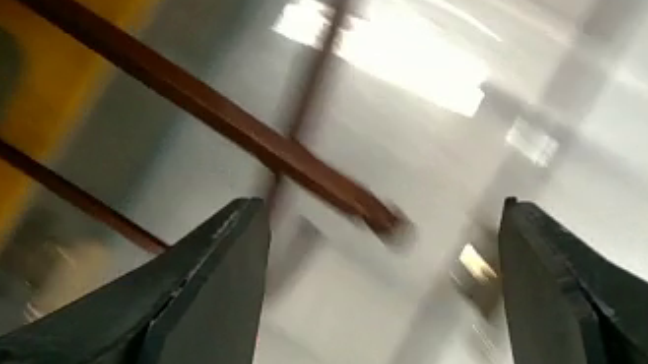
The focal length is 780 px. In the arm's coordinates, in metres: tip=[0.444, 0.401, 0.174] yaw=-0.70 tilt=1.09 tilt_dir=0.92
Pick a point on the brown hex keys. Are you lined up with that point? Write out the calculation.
Brown hex keys: pixel (199, 105)
Spot straight below the gripper: (428, 256)
Offset right in the image ≈ -0.059 m
Offset up in the image ≈ 0.039 m
Image right, in the arm's axes = (cos(yaw), sin(yaw)) = (cos(-0.70), sin(-0.70)) = (0.765, -0.644)
Image up, in the arm's axes = (-sin(yaw), cos(yaw)) = (0.644, 0.765)
Move = offset right × image right + offset up × image up = -0.059 × (0.765, -0.644) + 0.039 × (0.644, 0.765) = (-0.020, 0.068) m
Target = tip + move = (0.444, 0.401) + (-0.020, 0.068) = (0.424, 0.469) m
Length of the move = √((-0.020)² + 0.068²) = 0.071 m
Lined up (within 0.02 m)? 0.071 ≥ 0.02, so no
